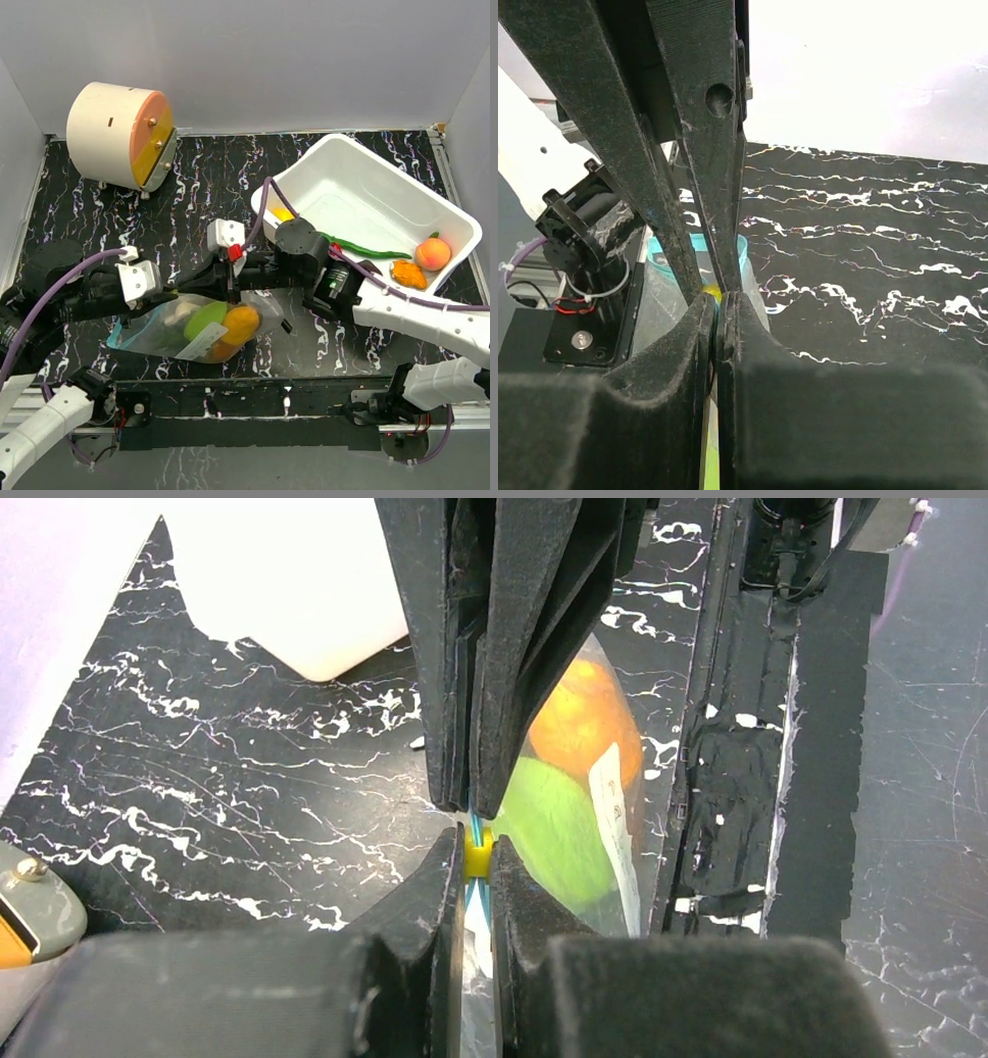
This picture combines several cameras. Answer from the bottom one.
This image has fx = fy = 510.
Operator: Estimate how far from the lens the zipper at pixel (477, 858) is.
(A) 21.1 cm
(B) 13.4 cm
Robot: B
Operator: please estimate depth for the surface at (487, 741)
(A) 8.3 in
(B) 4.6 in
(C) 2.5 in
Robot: B
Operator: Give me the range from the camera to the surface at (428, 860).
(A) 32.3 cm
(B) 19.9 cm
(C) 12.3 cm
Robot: C
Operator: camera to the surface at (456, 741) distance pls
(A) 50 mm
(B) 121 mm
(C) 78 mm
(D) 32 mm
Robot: B
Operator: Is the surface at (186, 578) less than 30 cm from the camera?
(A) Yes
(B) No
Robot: B
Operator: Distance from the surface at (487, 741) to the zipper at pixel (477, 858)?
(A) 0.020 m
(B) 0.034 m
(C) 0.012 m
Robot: B
